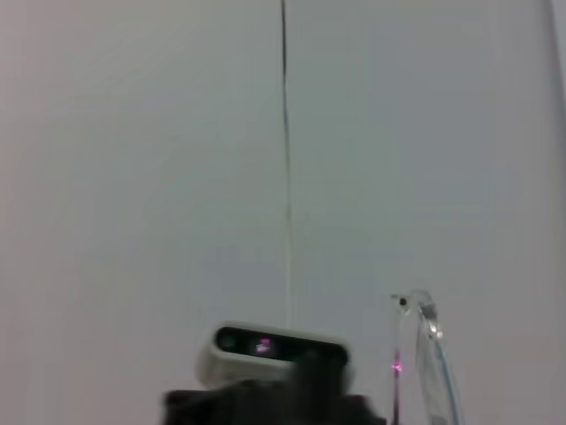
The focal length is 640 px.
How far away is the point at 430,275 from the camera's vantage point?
2.678 ft

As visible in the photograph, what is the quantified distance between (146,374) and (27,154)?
31.5 centimetres

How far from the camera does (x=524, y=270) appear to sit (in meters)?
0.82

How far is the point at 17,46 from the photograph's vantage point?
843 millimetres

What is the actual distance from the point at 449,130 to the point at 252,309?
35.0cm

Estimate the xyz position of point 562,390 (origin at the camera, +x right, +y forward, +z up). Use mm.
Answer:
(344, 798, -219)

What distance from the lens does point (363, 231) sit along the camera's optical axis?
0.82 metres

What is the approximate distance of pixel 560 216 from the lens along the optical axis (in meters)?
0.84

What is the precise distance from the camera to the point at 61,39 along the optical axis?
846mm

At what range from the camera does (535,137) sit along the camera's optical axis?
85.8 centimetres

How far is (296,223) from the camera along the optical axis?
32.27 inches

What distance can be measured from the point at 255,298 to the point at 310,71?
1.008 ft

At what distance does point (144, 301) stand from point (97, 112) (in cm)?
25.1

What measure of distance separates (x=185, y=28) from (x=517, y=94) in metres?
0.45

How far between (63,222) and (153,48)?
255 millimetres

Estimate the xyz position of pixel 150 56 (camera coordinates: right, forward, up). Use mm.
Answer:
(-174, 847, 204)

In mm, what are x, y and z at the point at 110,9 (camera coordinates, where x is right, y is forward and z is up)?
(-227, 855, 268)

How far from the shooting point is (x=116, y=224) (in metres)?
0.81
